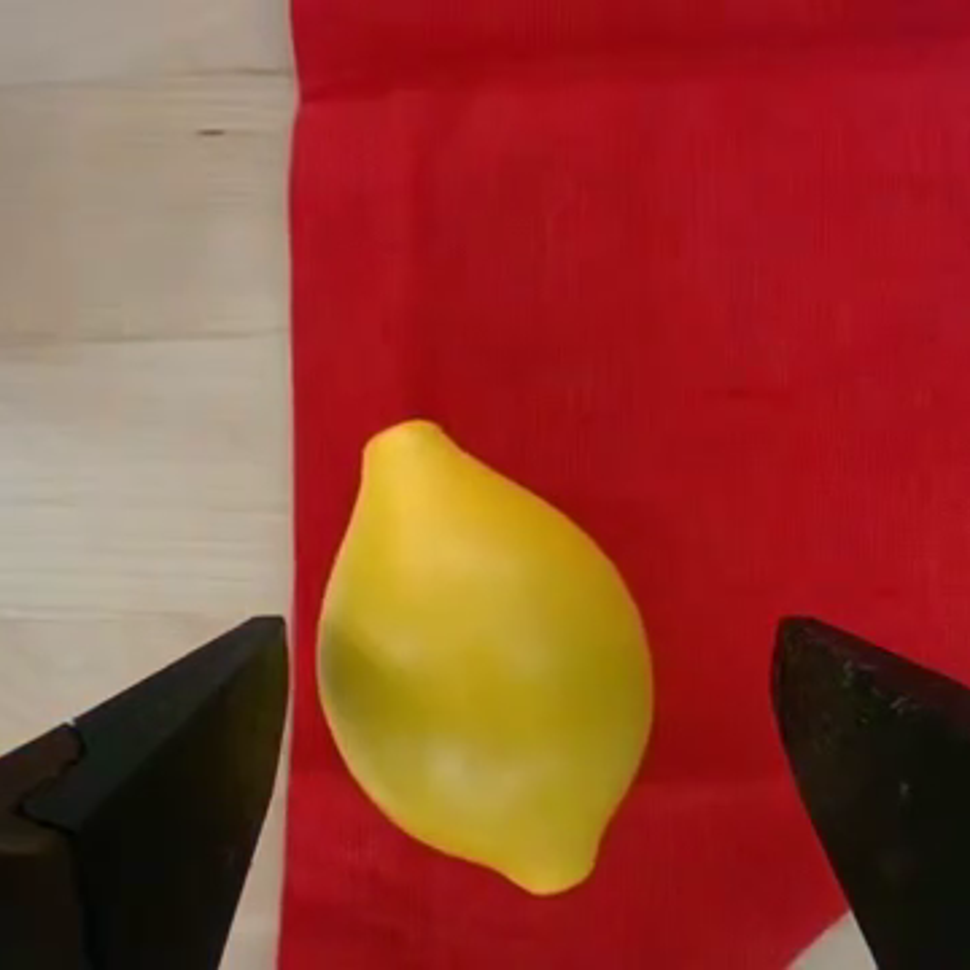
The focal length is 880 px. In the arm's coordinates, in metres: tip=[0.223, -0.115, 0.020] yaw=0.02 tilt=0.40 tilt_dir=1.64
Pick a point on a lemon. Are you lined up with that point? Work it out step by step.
Lemon: at (483, 661)
Going straight down, the gripper lands at: (512, 646)
Gap right in the picture ≈ -0.004 m
Gap up in the picture ≈ -0.001 m
Picture right, in the arm's axes = (cos(yaw), sin(yaw)) = (cos(0.02), sin(0.02)) = (1.000, 0.020)
Picture up, in the arm's axes = (-sin(yaw), cos(yaw)) = (-0.020, 1.000)
Move = gap right · picture right + gap up · picture up = -0.004 · (1.000, 0.020) + (-0.001) · (-0.020, 1.000) = (-0.004, -0.001) m
New position = tip + move = (0.223, -0.115) + (-0.004, -0.001) = (0.219, -0.116) m
Length of the move = √((-0.004)² + (-0.001)²) = 0.004 m
Lined up (within 0.02 m)? 0.004 < 0.02, so yes
